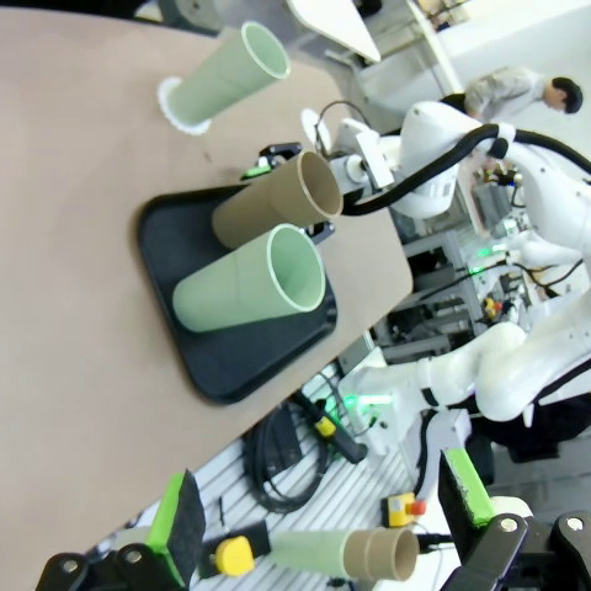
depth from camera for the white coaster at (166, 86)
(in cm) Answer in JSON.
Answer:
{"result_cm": 56.8}
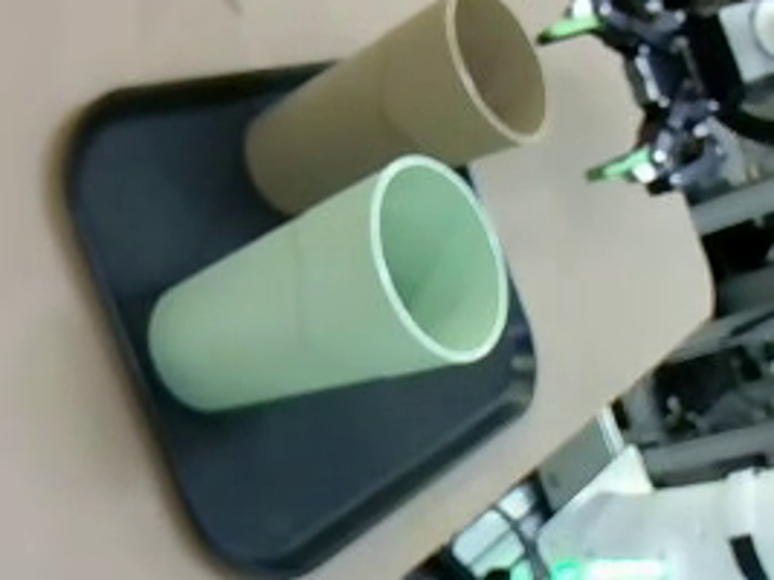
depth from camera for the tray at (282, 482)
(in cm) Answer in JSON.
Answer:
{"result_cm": 54.8}
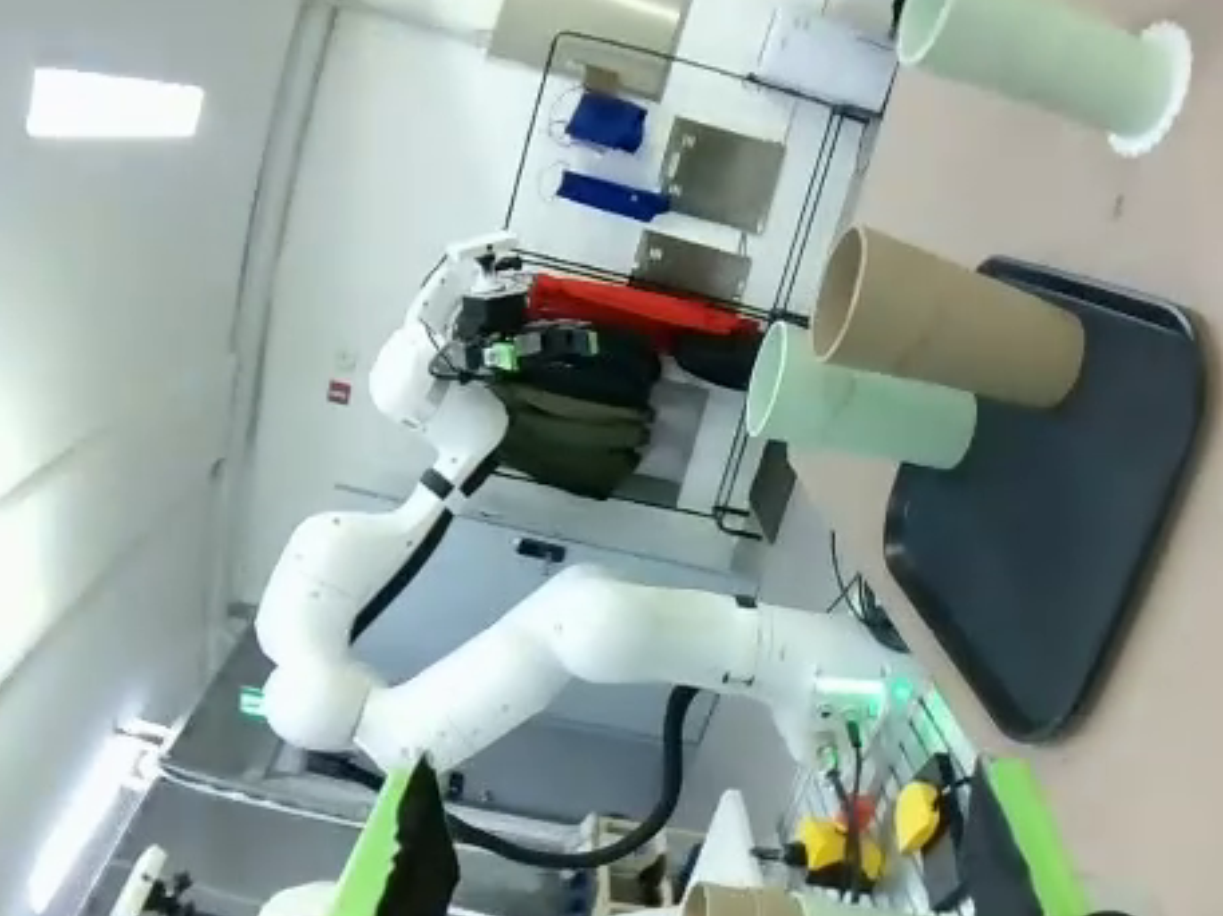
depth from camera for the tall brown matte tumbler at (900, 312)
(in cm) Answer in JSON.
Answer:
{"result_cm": 53.0}
